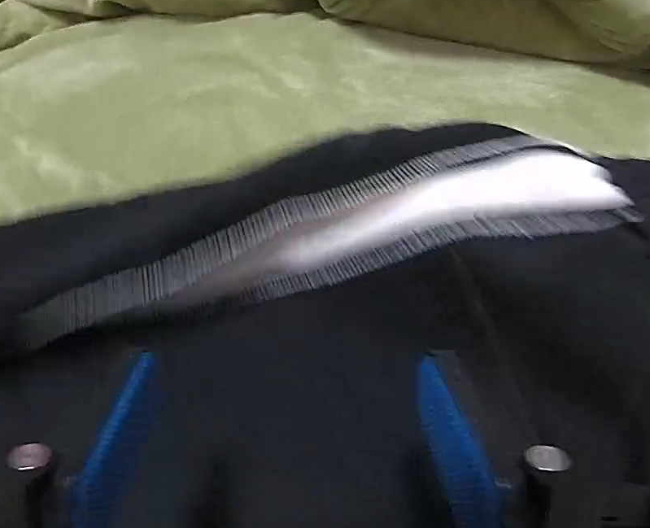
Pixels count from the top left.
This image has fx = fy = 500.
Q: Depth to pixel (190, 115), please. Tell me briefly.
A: It's about 33.6 cm away.
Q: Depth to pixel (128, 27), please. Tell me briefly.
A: It's about 43.8 cm away.
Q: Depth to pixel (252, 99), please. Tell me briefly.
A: It's about 34.7 cm away.
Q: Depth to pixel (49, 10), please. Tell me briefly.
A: It's about 45.0 cm away.
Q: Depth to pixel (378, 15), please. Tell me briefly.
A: It's about 41.7 cm away.
